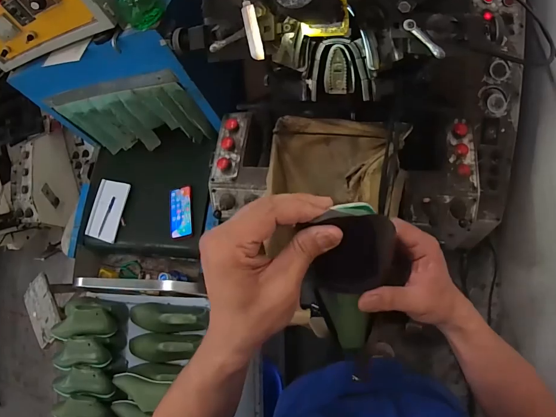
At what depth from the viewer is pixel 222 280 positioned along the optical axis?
266 mm

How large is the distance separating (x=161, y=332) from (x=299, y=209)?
0.777m

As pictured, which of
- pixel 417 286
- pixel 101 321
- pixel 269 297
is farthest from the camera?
pixel 101 321

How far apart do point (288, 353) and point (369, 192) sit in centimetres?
90.4

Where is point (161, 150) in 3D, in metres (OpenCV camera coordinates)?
(-0.401, -0.200, 1.205)

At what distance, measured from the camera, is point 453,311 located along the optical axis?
348 mm

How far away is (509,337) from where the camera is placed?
3.808 feet

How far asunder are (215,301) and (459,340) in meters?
0.271

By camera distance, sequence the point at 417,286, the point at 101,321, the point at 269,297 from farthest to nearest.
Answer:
the point at 101,321 > the point at 417,286 > the point at 269,297

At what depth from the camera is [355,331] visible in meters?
0.350

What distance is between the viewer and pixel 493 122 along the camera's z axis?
3.142ft

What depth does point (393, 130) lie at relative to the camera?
715 millimetres

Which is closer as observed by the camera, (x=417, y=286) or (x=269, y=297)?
(x=269, y=297)

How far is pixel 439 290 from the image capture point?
0.339m

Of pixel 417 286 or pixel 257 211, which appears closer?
pixel 257 211

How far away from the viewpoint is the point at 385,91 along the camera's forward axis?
652 millimetres

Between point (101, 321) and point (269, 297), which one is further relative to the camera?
point (101, 321)

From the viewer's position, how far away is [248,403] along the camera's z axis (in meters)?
1.056

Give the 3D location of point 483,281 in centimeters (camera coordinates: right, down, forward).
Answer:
(91.2, 32.1, 143.2)

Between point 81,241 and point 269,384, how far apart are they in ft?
2.720

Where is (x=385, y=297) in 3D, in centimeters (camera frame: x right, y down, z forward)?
(10.0, 8.2, 32.4)

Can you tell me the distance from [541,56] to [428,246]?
108.2 cm

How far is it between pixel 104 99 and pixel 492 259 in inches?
65.97
